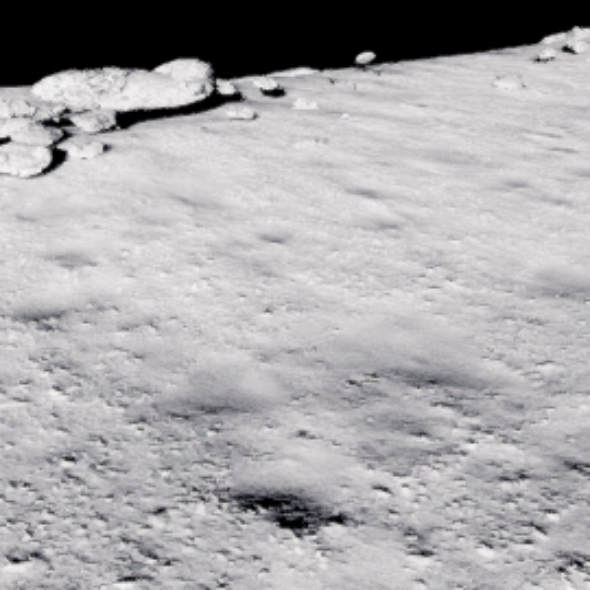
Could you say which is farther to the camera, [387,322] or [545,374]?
[387,322]

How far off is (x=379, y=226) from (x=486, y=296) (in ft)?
5.92

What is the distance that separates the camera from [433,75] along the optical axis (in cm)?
1720

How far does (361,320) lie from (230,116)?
6639 millimetres

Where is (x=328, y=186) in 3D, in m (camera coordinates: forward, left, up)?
(9.64, -0.45, 1.54)

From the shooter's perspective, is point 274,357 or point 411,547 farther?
point 274,357

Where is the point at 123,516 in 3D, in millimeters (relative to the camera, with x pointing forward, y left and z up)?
(4156, 986, -1215)

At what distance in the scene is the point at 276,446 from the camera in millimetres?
4856

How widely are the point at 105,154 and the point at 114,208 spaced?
79.9 inches

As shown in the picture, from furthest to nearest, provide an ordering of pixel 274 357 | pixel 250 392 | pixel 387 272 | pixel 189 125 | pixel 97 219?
1. pixel 189 125
2. pixel 97 219
3. pixel 387 272
4. pixel 274 357
5. pixel 250 392

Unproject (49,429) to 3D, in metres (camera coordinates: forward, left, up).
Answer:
(4.90, 1.70, -0.89)

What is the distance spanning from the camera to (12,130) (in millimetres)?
10526

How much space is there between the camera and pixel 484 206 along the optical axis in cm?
941

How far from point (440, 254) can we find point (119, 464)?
466 centimetres

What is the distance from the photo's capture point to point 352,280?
7335mm

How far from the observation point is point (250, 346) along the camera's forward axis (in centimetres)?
619

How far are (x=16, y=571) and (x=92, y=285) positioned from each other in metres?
3.62

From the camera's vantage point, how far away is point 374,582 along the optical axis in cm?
383

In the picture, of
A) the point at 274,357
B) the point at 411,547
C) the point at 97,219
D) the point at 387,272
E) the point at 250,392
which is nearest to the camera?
the point at 411,547

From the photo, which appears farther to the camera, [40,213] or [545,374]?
[40,213]

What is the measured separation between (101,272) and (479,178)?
5.85 m

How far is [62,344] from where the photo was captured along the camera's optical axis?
19.7 ft

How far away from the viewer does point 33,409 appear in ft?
16.8
